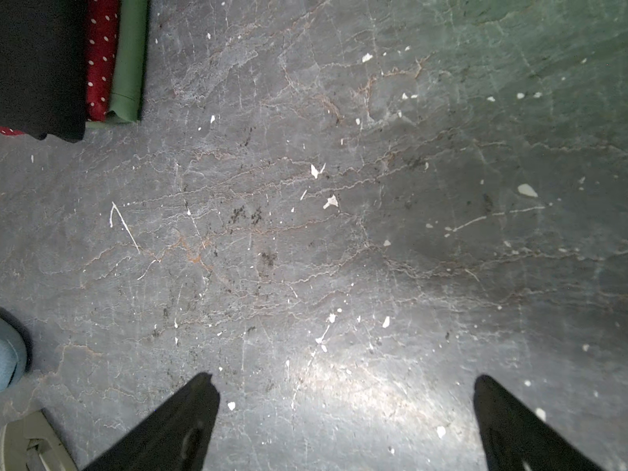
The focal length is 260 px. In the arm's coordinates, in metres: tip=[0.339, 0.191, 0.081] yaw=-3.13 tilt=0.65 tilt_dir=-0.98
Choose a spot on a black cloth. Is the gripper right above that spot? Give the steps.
Black cloth: pixel (35, 67)
Where the gripper would land: (392, 334)
Gap right in the image: about -0.266 m
Gap up in the image: about 0.178 m
Image right, in the arm's axes = (cos(yaw), sin(yaw)) = (cos(-3.13), sin(-3.13)) = (-1.000, -0.012)
Image up, in the arm's axes = (-sin(yaw), cos(yaw)) = (0.012, -1.000)
Move = gap right * image right + gap up * image up = -0.266 * (-1.000, -0.012) + 0.178 * (0.012, -1.000) = (0.268, -0.175) m
New position = tip + move = (0.339, 0.191) + (0.268, -0.175) = (0.607, 0.016) m
Length of the move = sqrt(0.268^2 + (-0.175)^2) = 0.320 m
Lined up (within 0.02 m)? 0.320 >= 0.02, so no
